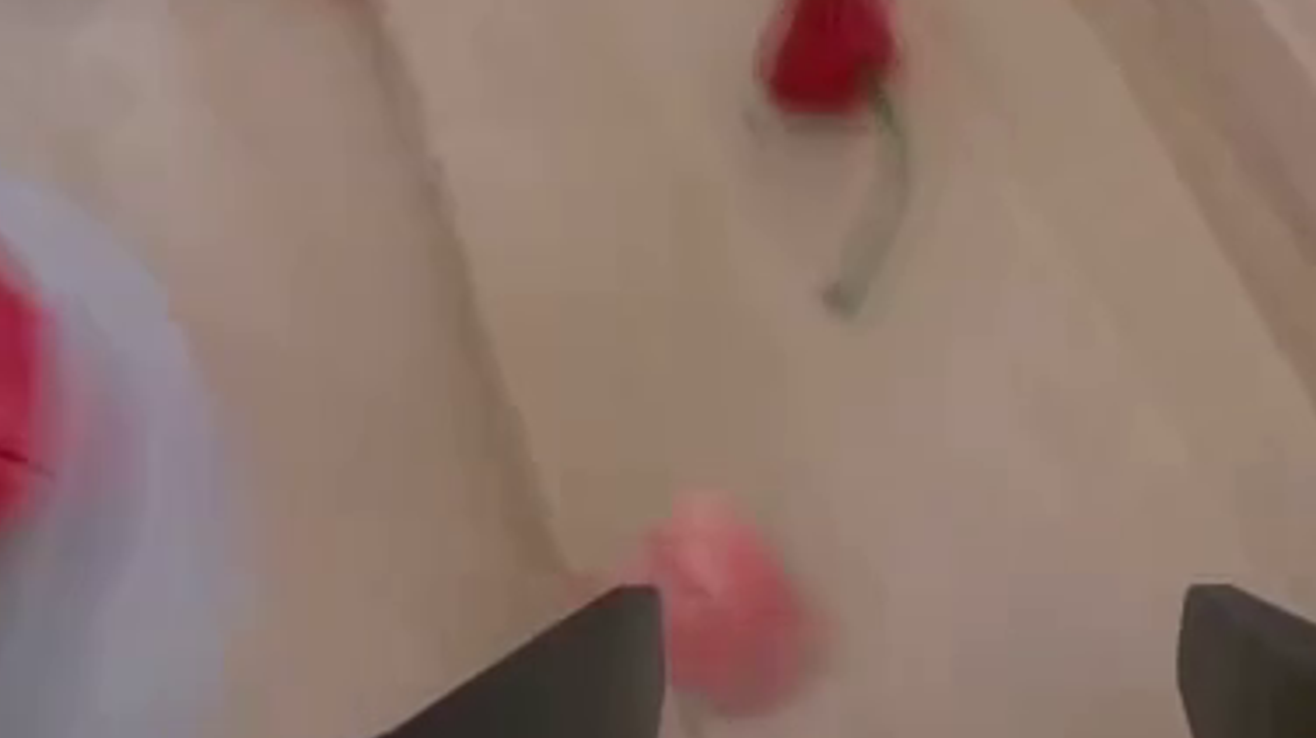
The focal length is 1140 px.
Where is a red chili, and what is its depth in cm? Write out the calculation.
Location: (827, 47)
Edges: (768, 38), (894, 38)
Size in pixels = 894 - 768 = 126 px
True size ~ 2.1 cm
Depth = focal length * true size / size in pixels = 1140 * 2.1 / 126 = 19.0 cm
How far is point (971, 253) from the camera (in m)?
0.179
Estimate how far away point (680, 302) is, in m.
0.186
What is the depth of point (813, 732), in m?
0.160
